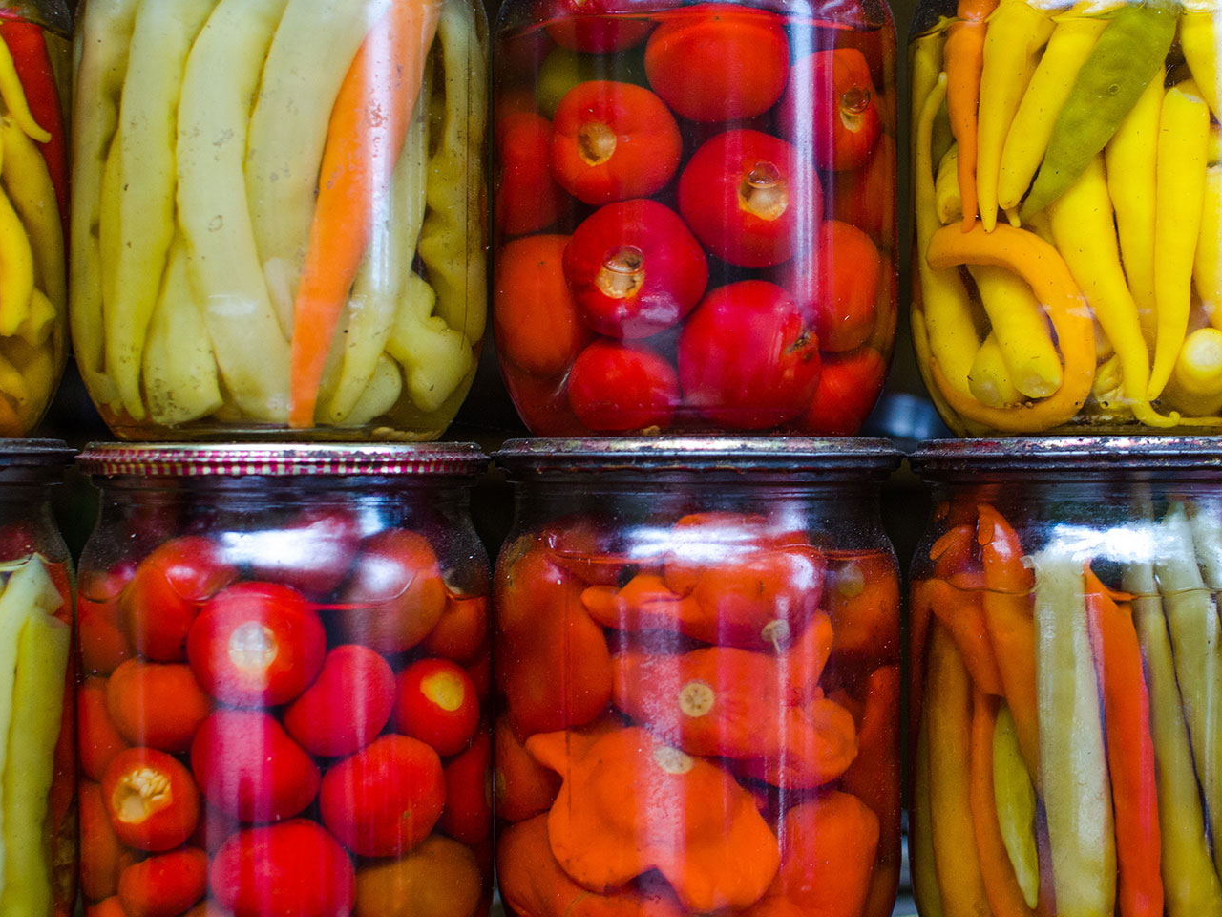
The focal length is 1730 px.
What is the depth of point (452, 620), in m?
0.384
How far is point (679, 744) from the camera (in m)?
0.361
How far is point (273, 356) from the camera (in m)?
0.363
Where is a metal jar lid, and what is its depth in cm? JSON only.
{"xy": [283, 460], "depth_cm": 35.8}
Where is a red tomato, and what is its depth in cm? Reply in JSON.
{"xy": [748, 356], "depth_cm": 36.7}
